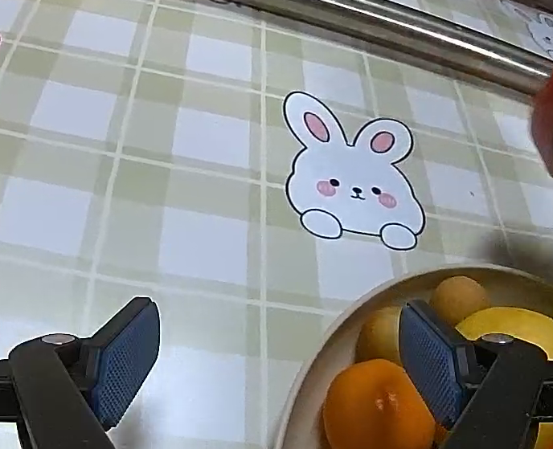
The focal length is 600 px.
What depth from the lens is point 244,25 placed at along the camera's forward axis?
1.091ft

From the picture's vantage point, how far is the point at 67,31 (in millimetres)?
286

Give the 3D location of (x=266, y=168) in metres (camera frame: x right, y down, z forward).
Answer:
(-0.005, -0.025, 0.272)

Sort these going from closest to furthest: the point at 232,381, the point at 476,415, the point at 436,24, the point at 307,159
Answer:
the point at 476,415 → the point at 232,381 → the point at 307,159 → the point at 436,24

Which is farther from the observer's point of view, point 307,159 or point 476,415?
point 307,159

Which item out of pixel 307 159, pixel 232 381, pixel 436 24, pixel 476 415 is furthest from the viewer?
pixel 436 24

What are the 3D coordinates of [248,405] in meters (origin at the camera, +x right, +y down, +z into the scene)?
(-0.010, 0.063, 0.202)

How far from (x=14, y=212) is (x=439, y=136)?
225mm

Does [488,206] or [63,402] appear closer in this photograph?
[63,402]

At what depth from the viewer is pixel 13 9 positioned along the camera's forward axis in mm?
284

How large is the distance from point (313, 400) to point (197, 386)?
0.04 meters

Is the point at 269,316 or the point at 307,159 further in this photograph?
the point at 307,159

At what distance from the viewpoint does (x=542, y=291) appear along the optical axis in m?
0.24

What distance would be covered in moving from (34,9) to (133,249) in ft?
0.52

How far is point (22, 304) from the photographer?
19.7cm

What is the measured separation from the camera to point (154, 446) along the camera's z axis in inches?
7.23

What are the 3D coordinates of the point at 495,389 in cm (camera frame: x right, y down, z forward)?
(3.2, 2.5, 8.3)

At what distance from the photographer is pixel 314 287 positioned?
24.1cm

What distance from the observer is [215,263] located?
0.764 feet

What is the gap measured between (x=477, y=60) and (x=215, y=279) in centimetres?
24.0

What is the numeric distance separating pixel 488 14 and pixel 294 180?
29.7cm

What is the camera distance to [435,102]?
0.34 meters

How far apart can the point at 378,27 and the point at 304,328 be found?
0.21 meters
